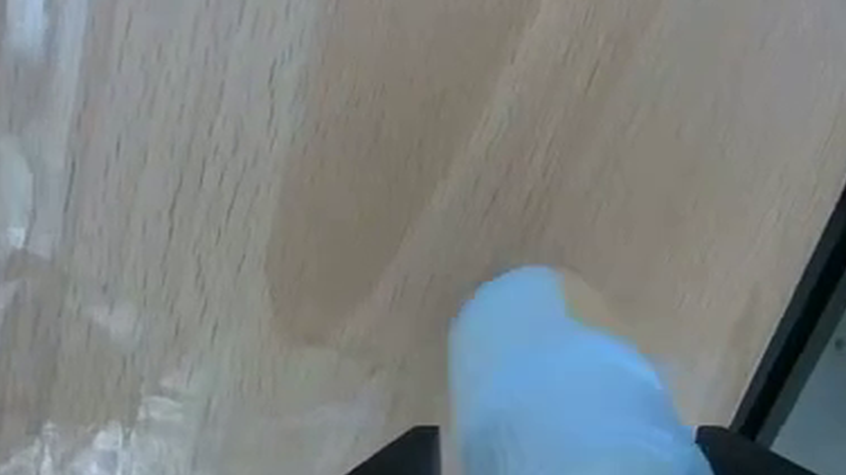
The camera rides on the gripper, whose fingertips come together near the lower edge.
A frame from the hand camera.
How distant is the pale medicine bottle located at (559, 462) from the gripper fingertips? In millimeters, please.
Distance is 18 mm.

